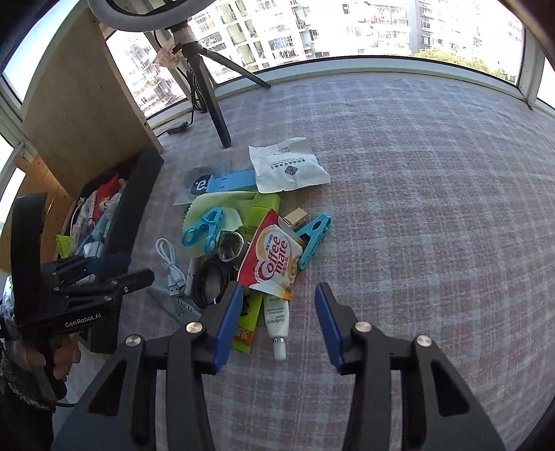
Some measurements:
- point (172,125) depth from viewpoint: 41.5 cm
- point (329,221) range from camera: 19.6 cm
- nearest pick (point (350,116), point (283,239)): point (283,239)
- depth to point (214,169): 27.7 cm
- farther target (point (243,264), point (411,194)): point (411,194)
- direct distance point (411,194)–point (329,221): 9.5 cm
